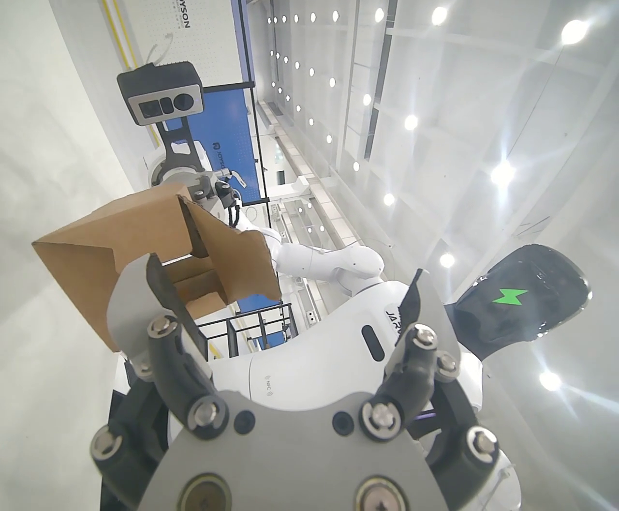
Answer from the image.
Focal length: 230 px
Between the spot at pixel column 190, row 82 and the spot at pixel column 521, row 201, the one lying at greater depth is the spot at pixel column 521, row 201.
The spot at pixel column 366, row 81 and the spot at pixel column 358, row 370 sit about 5.94 metres from each other.
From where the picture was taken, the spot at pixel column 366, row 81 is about 4.67 metres away.
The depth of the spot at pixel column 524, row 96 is 2.61 metres.
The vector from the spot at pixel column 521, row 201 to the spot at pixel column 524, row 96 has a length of 1.32 metres.
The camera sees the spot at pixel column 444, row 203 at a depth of 4.00 metres.
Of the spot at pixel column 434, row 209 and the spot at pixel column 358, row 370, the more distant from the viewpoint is the spot at pixel column 434, row 209.
